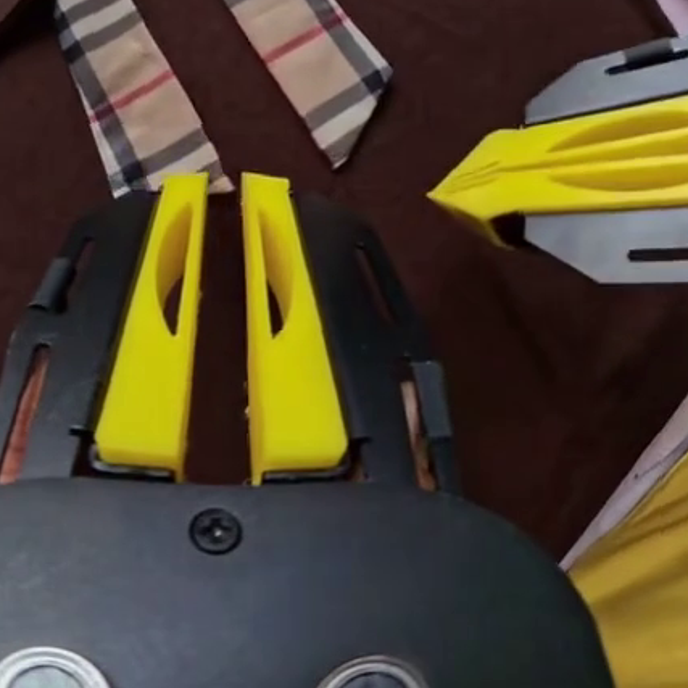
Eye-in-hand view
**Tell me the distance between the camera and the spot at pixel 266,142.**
~0.178 m.

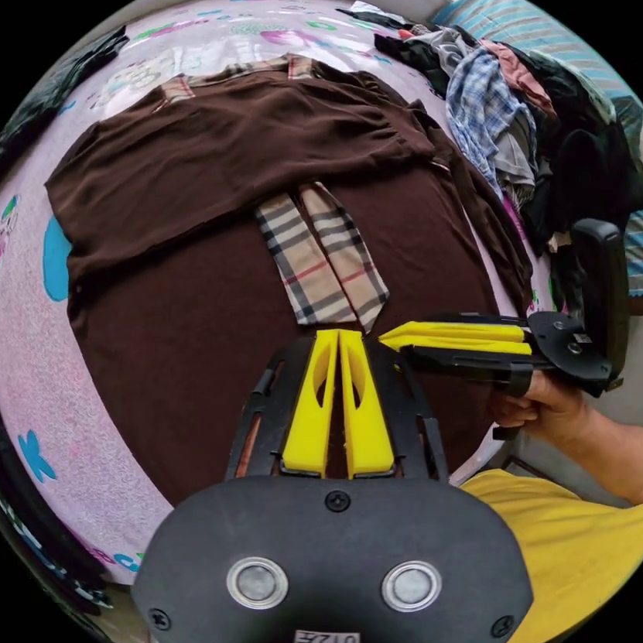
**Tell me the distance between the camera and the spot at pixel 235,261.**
~0.189 m.

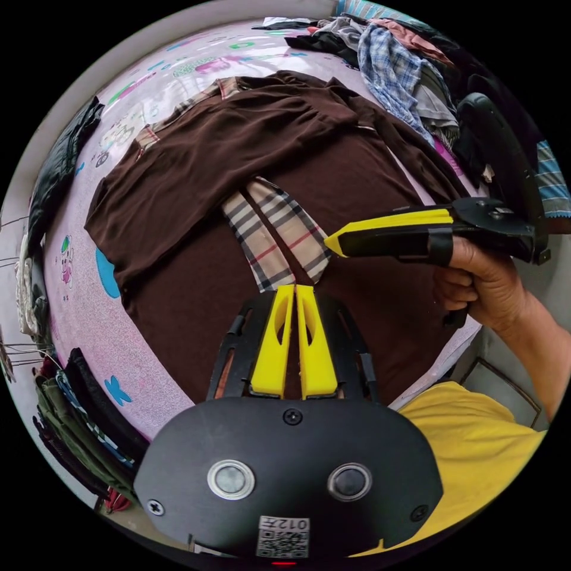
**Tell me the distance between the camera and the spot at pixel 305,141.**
~0.185 m.

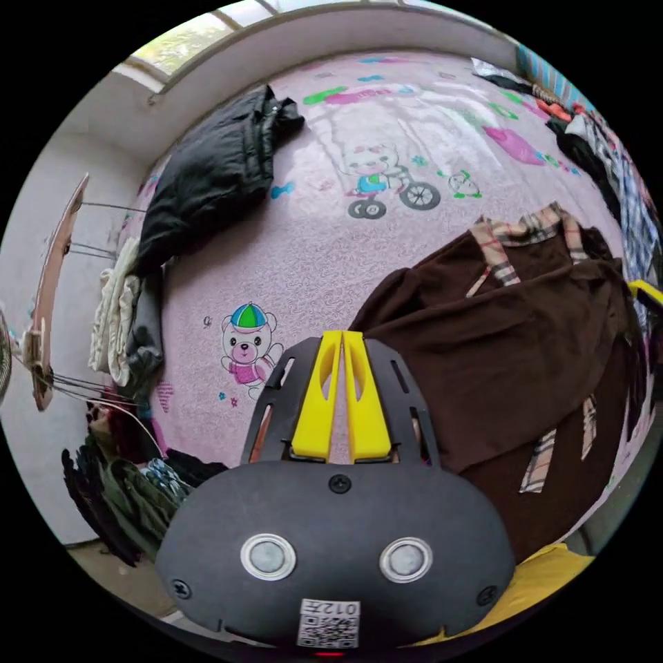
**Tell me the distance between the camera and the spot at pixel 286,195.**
~0.283 m.

